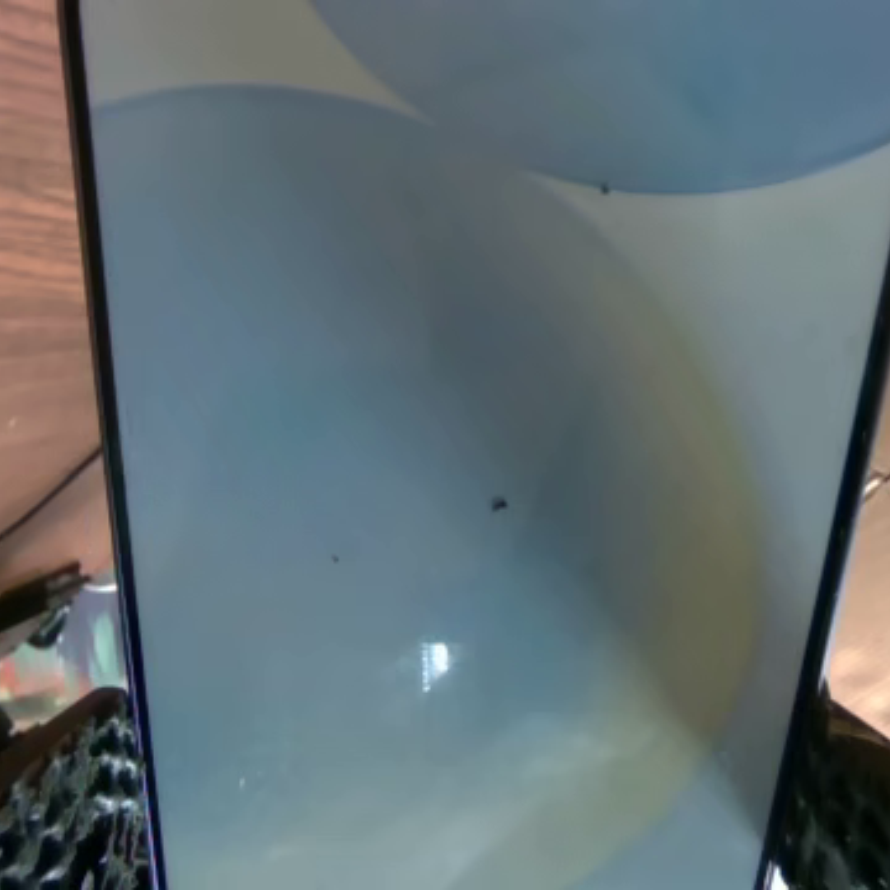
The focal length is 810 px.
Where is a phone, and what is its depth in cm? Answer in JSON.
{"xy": [500, 233], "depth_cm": 7.2}
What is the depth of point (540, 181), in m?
0.07
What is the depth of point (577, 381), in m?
0.08
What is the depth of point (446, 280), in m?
0.07
